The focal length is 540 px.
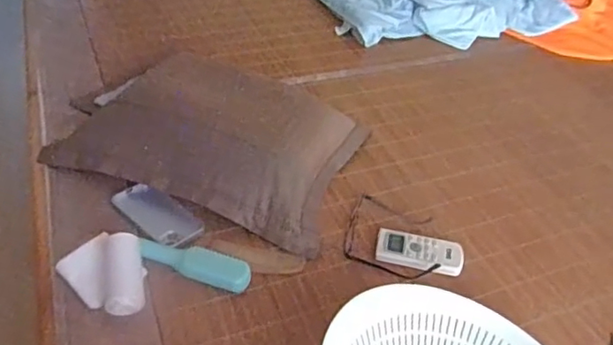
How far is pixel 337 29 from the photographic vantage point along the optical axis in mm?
1463

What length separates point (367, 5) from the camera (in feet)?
4.892

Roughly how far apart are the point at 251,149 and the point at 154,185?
0.164 m

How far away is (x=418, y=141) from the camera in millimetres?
1055

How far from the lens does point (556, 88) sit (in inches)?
50.89

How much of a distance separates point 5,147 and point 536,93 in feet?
5.860

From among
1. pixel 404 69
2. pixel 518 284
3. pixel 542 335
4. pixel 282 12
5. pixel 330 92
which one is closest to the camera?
pixel 542 335

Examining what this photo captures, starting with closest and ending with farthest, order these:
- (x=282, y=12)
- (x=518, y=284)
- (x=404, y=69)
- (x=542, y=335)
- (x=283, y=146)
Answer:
(x=542, y=335), (x=518, y=284), (x=283, y=146), (x=404, y=69), (x=282, y=12)

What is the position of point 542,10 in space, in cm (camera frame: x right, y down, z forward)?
(65.4, -44.8, 150.3)

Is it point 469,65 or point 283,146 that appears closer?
point 283,146

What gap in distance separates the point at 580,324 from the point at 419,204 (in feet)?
0.950

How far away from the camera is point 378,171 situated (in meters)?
0.955

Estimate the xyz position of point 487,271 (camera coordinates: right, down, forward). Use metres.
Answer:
(0.265, 0.144, 0.797)

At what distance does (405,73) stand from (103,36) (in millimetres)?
737

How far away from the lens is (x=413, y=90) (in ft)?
4.039

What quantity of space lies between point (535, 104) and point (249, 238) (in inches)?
30.73

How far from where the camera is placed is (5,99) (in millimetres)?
2306

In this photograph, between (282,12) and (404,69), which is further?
(282,12)

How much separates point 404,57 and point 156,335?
963 mm

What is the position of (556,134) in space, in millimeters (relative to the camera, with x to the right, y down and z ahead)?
(503, -77, 1096)

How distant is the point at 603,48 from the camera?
1.432 metres

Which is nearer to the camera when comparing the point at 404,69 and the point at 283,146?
the point at 283,146

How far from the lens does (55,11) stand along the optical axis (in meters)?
1.402
